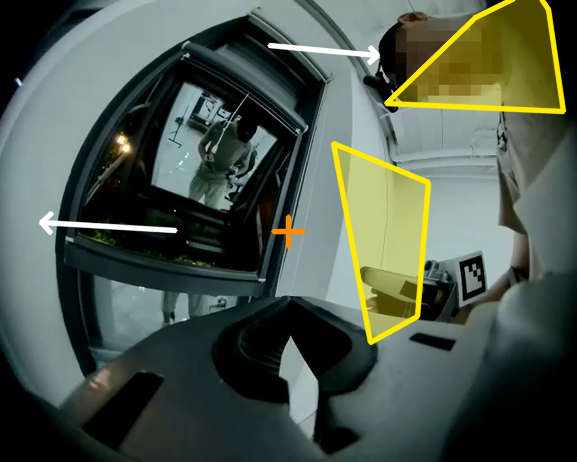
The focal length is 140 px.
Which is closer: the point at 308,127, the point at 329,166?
The point at 329,166 is closer to the camera.

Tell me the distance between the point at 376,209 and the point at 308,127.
I get 24.1in.

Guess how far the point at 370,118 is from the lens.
It's roughly 30.4in from the lens.

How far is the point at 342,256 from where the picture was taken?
Depth: 17.1in.

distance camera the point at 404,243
54.8in from the camera.

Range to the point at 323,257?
That's 17.7in.

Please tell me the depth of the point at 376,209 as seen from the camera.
Maybe 28.3in.

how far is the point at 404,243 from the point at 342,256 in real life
Close to 61.9in.

